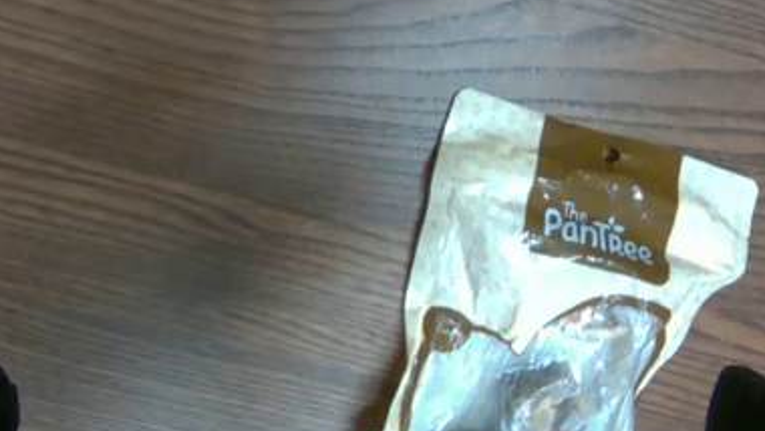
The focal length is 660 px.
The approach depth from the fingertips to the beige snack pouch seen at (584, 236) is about 7 in.
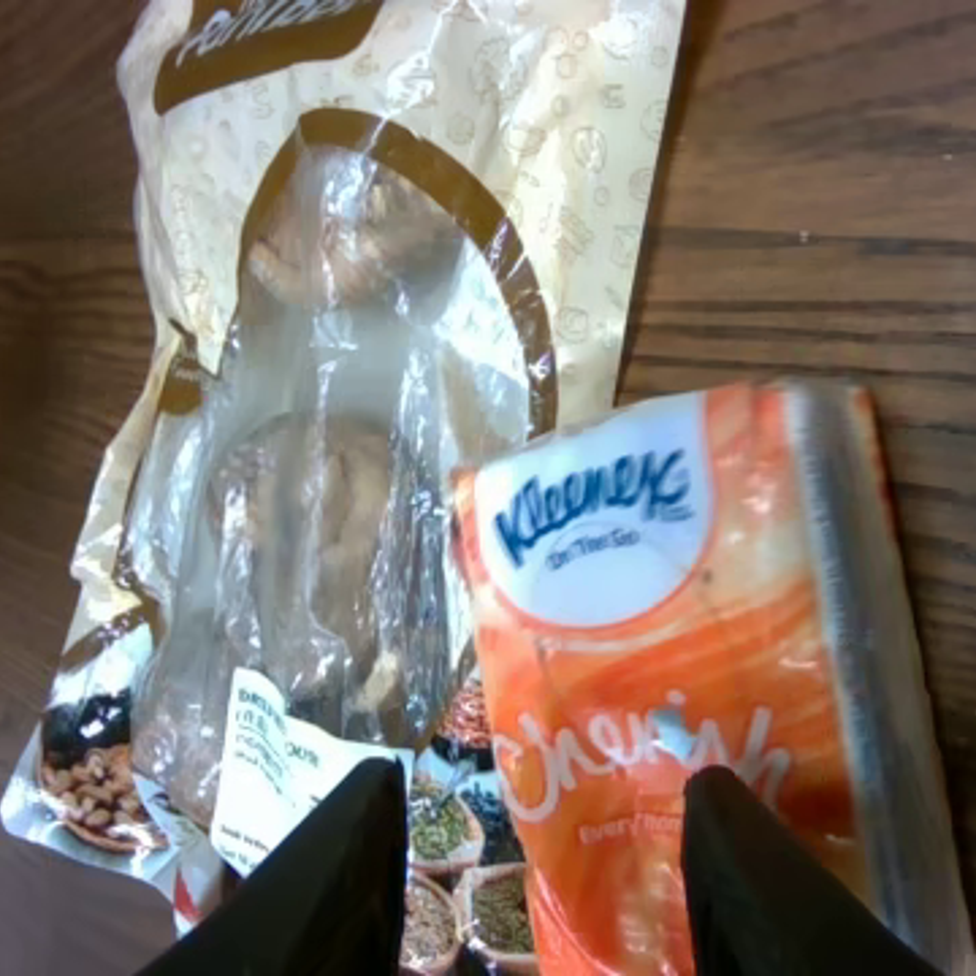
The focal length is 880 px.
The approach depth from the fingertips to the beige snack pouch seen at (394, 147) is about 3 in.
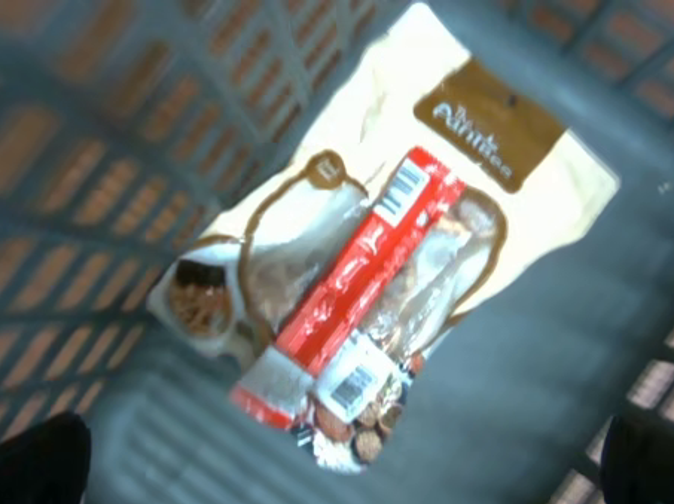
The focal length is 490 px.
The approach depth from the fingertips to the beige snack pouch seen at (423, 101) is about 8 in.
